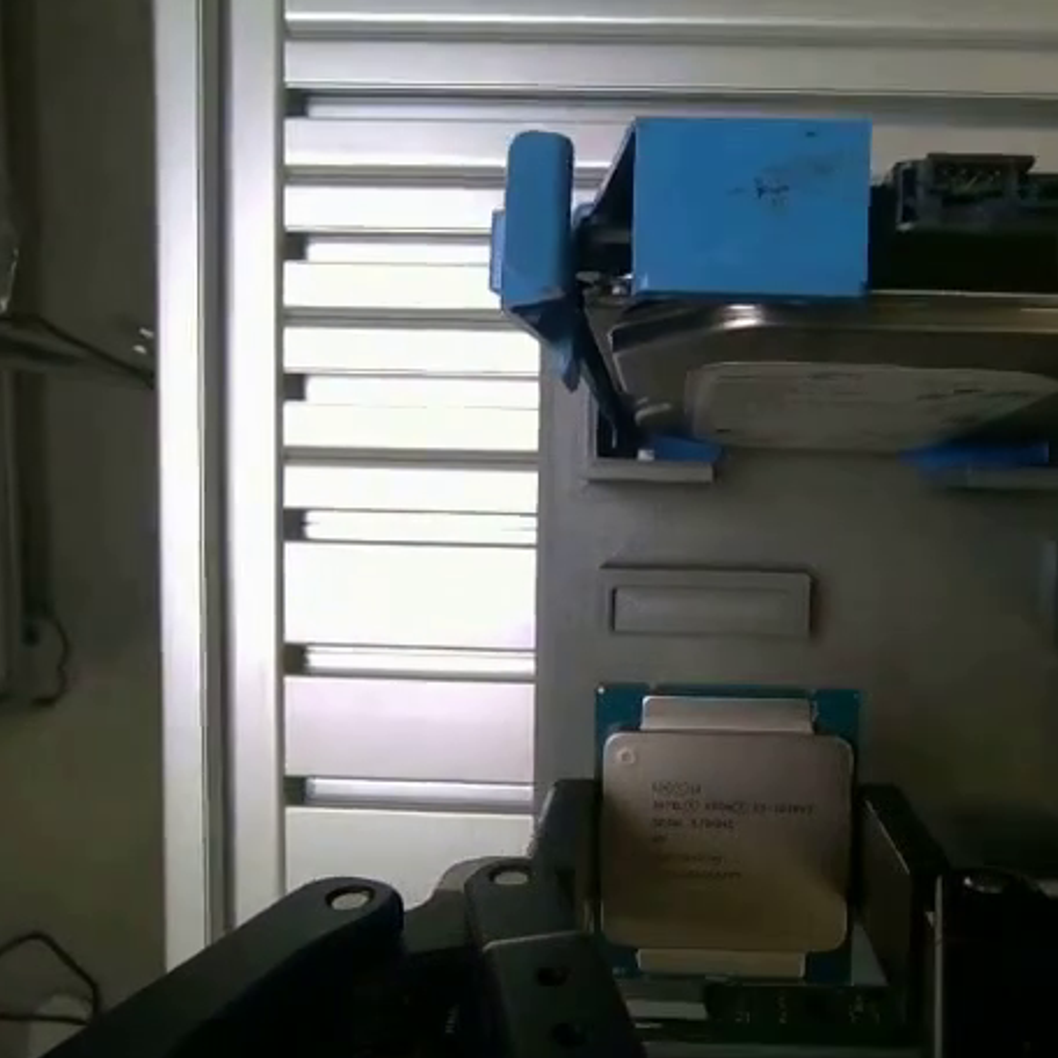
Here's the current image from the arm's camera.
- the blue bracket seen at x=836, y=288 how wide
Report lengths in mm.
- 20 mm
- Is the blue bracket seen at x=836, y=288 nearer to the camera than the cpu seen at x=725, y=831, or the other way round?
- the blue bracket
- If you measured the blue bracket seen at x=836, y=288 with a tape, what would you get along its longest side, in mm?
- 31 mm
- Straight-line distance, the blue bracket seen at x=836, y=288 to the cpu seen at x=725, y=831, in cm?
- 8.3 cm
